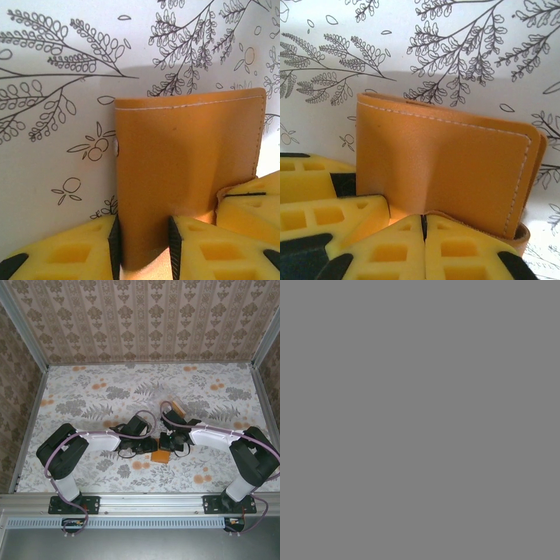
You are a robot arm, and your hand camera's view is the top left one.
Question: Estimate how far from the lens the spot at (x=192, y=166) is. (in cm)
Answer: That's 9.0 cm.

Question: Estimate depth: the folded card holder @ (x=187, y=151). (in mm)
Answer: Looks like 87 mm.

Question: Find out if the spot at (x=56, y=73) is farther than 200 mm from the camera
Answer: No

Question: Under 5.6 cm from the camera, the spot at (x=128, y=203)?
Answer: No

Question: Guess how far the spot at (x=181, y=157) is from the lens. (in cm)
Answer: It's roughly 8.6 cm from the lens.

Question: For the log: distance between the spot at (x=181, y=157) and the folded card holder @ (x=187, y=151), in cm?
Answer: My estimate is 0.3 cm.

